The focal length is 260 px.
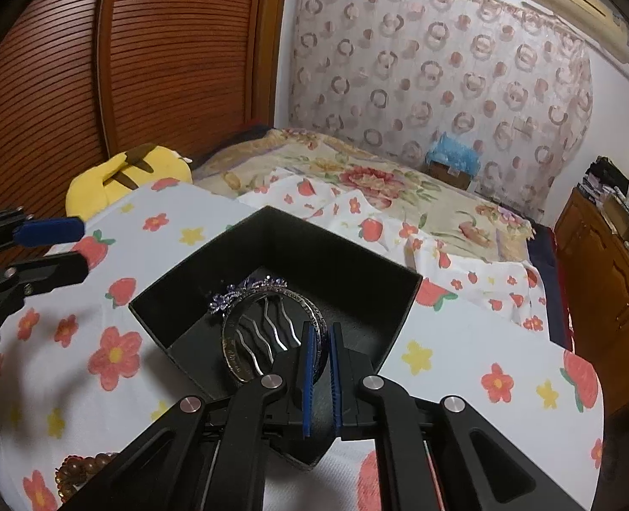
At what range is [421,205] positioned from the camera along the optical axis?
92.6 centimetres

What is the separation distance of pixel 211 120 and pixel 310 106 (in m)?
1.21

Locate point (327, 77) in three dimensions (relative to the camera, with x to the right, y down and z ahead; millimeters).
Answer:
(86, -1373, 1668)

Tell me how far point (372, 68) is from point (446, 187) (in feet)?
3.73

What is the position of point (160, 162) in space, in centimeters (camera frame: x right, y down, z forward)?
(-39.1, -24.0, 55.2)

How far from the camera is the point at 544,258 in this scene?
741mm

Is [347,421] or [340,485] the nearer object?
[347,421]

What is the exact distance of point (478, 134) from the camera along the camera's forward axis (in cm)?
141.3

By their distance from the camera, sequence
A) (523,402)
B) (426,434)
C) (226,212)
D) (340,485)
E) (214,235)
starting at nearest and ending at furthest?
(426,434) < (340,485) < (523,402) < (214,235) < (226,212)

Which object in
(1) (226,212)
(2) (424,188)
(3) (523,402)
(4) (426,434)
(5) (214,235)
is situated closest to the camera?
(4) (426,434)

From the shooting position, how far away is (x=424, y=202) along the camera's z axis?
0.95 meters

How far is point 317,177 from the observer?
100.2 cm

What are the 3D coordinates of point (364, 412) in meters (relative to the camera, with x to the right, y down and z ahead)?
(0.015, 0.046, 0.066)

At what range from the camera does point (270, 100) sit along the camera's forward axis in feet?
6.07

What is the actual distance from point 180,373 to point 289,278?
11.2 cm

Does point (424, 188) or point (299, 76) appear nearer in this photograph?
point (424, 188)

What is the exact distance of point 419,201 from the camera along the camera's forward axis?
0.95m

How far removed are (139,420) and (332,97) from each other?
2128 mm

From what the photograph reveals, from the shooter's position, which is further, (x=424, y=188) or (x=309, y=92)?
(x=309, y=92)

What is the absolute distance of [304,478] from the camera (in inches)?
4.21

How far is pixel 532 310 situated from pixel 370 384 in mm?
747

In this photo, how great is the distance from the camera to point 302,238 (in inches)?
7.35

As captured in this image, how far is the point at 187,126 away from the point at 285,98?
1.38 meters
